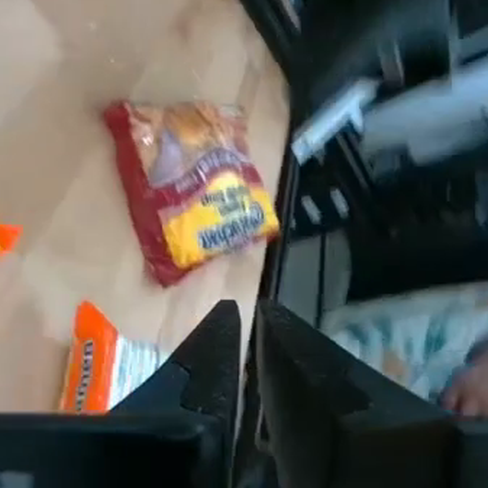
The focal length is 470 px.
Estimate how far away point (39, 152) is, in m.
0.256
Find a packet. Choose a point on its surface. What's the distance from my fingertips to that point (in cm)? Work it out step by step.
Where the fingertips would meet: pixel (244, 317), depth ≈ 11.0 cm
Packet: pixel (202, 209), depth ≈ 31.2 cm
Ahead = object depth - fingertip depth = 31.2 - 11.0 = 20.2 cm
Right of the fingertips ≈ -1.0 cm
Down from the fingertips ≈ -3.6 cm
Distance = √(ahead² + right² + down²) = √(20.2² + (-1.0)² + (-3.6)²) = 20.5 cm
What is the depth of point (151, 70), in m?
0.363
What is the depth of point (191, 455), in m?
0.036
